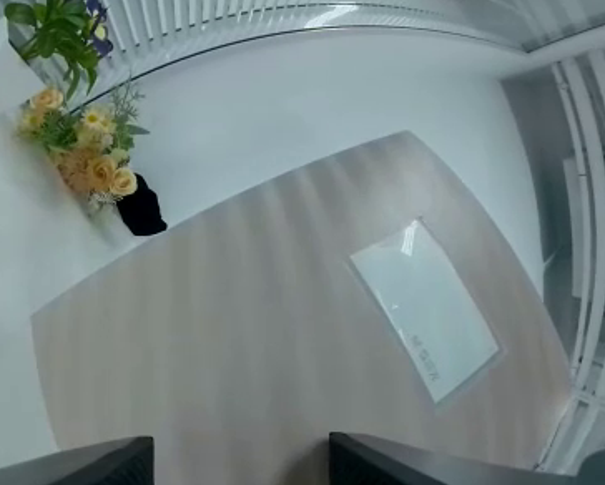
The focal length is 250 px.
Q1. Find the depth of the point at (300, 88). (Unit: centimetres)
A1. 75.0 cm

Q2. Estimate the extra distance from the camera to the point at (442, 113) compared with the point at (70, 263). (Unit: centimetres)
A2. 79.1 cm

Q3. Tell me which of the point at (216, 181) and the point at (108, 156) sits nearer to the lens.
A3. The point at (108, 156)

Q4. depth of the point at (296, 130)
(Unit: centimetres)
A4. 75.9 cm

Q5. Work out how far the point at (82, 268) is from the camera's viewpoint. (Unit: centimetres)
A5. 21.5 cm

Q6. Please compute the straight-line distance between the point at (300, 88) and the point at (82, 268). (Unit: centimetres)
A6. 76.0 cm

